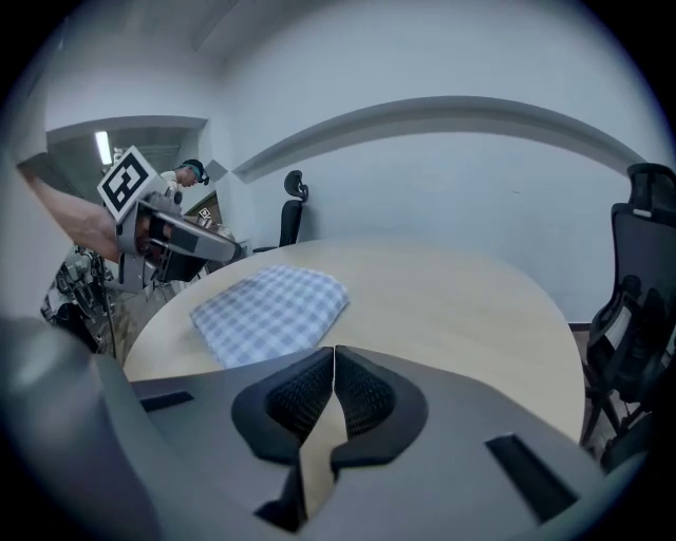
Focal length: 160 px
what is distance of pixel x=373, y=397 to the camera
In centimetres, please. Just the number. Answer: 6.5
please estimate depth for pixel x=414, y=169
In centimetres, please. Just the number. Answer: 83.2
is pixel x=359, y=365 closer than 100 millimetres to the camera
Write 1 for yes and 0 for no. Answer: 1
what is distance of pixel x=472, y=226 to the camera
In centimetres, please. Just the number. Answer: 77.8
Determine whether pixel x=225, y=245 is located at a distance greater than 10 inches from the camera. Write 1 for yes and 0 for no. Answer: 0
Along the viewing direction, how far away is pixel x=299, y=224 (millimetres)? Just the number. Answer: 1293
